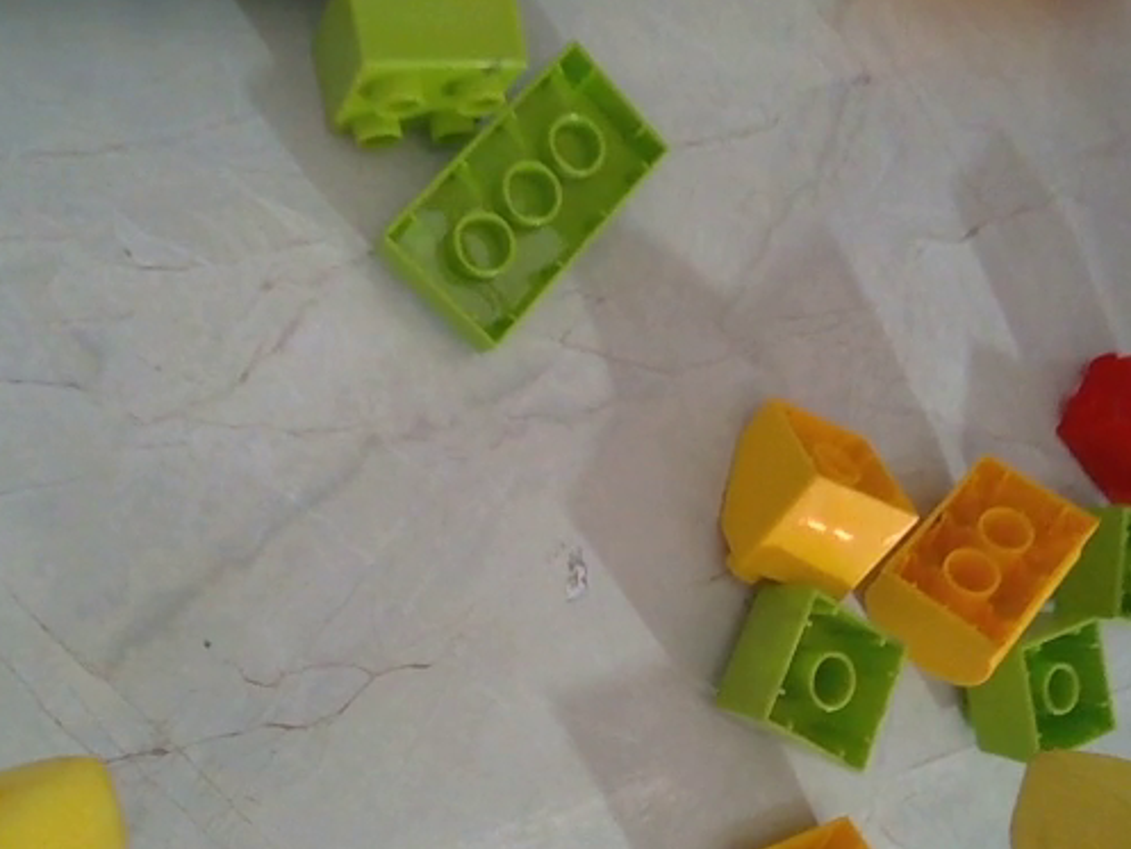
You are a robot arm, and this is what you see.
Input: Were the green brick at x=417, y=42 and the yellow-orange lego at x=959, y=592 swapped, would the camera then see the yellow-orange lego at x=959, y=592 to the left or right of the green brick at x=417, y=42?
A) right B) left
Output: B) left
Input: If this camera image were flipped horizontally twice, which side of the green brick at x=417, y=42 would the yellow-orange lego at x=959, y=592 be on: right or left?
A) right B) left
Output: A) right
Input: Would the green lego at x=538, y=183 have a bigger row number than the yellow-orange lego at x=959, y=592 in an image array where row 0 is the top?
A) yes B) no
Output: B) no
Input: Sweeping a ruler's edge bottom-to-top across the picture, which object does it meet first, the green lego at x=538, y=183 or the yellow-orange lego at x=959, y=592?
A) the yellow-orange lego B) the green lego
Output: A) the yellow-orange lego
